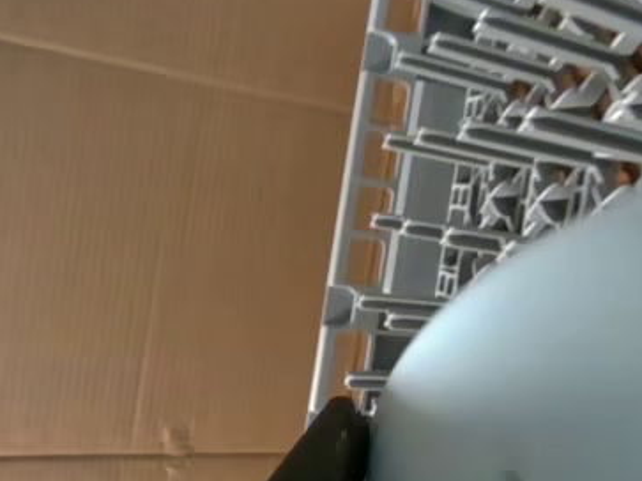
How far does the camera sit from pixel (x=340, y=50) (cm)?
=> Approx. 60.3 centimetres
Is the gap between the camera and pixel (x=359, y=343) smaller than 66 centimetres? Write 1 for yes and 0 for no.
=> 1
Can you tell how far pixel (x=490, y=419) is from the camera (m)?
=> Approx. 0.072 metres
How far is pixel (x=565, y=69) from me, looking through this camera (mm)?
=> Approx. 335 millimetres
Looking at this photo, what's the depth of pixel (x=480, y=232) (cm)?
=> Approx. 36.5 centimetres
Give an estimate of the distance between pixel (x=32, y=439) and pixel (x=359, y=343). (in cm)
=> Approx. 35.2 centimetres
